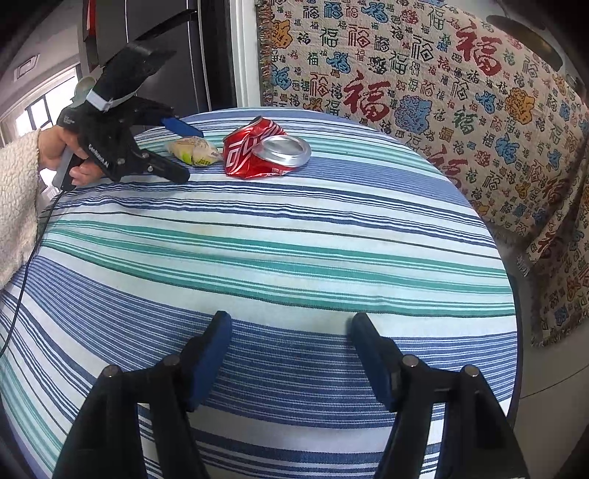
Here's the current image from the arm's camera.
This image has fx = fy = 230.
Say how far the dark fridge @ x=182, y=77 is from the can @ x=265, y=151. roughly 26.2 in
distance camera the dark fridge @ x=182, y=77 roughly 19.9 in
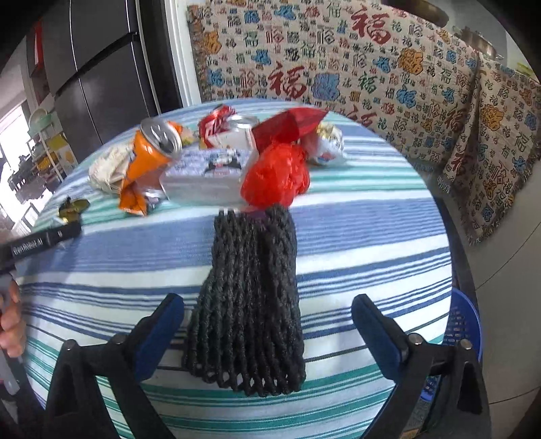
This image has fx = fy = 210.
Say how far the striped tablecloth @ x=355, y=230 is from the point at x=109, y=240. roughly 9.8 in
distance camera the red plastic bag @ x=277, y=172 roughly 6.3 in
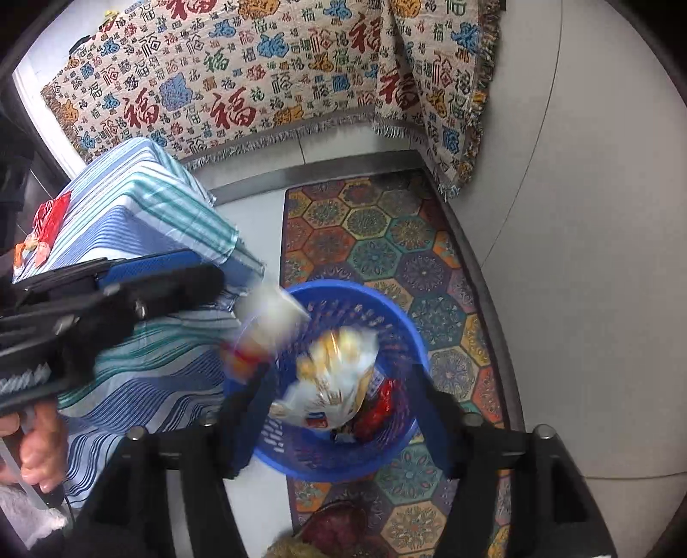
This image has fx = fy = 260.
Say how far the point at x=490, y=232 is from the red wrapper @ x=380, y=407. roughly 15.0 in
distance camera the red wrapper @ x=380, y=407 roughly 17.6 in
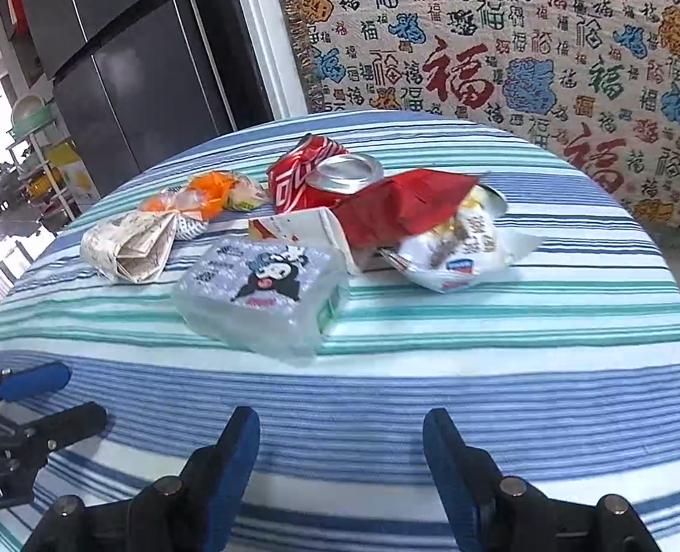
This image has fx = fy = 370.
Say how far the small white carton @ x=310, y=232 is from the white snack bag @ x=457, y=253. roughly 3.1 in
distance camera the white snack bag @ x=457, y=253 roughly 6.7 in
